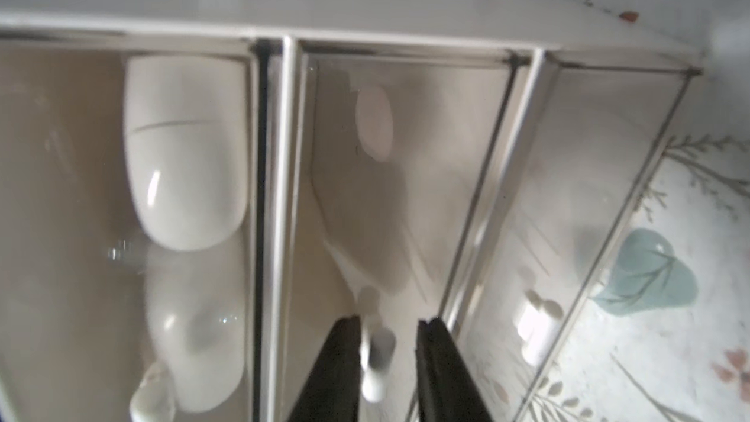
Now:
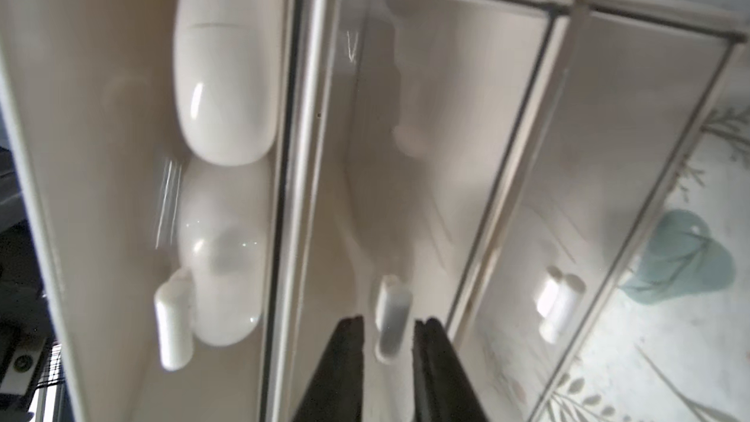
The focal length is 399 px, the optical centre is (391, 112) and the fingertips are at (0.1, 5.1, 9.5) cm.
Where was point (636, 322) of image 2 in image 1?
[609, 332]
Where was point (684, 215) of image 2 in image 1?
[648, 234]
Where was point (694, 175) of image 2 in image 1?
[656, 197]
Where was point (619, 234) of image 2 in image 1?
[590, 251]
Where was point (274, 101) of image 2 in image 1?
[243, 179]
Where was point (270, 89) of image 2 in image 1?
[238, 172]
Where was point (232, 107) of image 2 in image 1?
[196, 199]
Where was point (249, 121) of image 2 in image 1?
[217, 208]
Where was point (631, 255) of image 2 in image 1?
[602, 270]
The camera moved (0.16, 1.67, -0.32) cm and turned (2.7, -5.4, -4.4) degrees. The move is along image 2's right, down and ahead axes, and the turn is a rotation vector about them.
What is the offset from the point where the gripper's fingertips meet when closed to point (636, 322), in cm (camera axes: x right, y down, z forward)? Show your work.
Match in image 1: (609, 332)
Lens distortion: small
Without the rotation = (609, 332) rotated by (-2.7, 5.4, 4.4) degrees = (648, 390)
Disparity in y = 390 - 322 = 68 px
Pixels from centre = 390 - 112 = 278 px
Depth = (focal length * move down - pixels from centre * move ahead) / disparity = (399 * 1.67 - 278 * (-0.32)) / 68 = (666.33 - (-88.96)) / 68 = 755.29 / 68 = 11.1 cm
Right of the camera: about 6.9 cm
Down from the camera: about 5.5 cm
From the fingertips = (right, down, depth) - fingertips = (6.9, 5.5, 11.1) - (0.1, 5.1, 9.5) = (6.8, 0.4, 1.6) cm
Between the fingers? no
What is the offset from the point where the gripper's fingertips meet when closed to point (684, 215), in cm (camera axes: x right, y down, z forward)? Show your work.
Match in image 1: (648, 234)
Lens distortion: small
Without the rotation = (648, 234) rotated by (-2.7, 5.4, 4.4) degrees = (698, 287)
Disparity in y = 287 - 215 = 72 px
Pixels from centre = 287 - 112 = 175 px
Depth = (focal length * move down - pixels from centre * move ahead) / disparity = (399 * 1.67 - 175 * (-0.32)) / 72 = (666.33 - (-56)) / 72 = 722.33 / 72 = 10.0 cm
Right of the camera: about 7.4 cm
Down from the camera: about 2.4 cm
From the fingertips = (right, down, depth) - fingertips = (7.4, 2.4, 10.0) - (0.1, 5.1, 9.5) = (7.3, -2.7, 0.5) cm
Between the fingers? no
